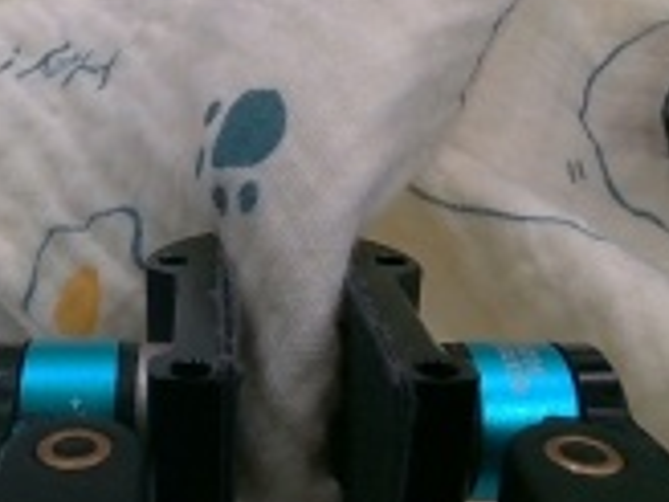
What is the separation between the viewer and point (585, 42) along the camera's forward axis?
0.696 feet

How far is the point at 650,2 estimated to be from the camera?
0.224 metres

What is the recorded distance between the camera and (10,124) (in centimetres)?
15.4

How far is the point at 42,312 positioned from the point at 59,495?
7.3 centimetres

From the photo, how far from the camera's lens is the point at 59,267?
0.434 ft

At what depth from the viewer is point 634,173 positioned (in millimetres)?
194

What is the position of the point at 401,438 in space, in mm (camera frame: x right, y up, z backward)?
(5, -16, -77)

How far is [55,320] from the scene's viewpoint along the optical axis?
0.128 metres

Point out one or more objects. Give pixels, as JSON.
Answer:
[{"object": "cloth", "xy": [344, 6]}]

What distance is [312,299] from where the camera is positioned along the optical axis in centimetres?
9.7

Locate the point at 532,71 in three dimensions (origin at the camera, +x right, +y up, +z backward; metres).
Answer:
(0.041, 0.038, -0.199)

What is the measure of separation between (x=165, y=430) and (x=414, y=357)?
0.076 feet

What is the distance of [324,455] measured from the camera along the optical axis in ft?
0.317

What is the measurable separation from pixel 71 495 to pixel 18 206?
92 mm
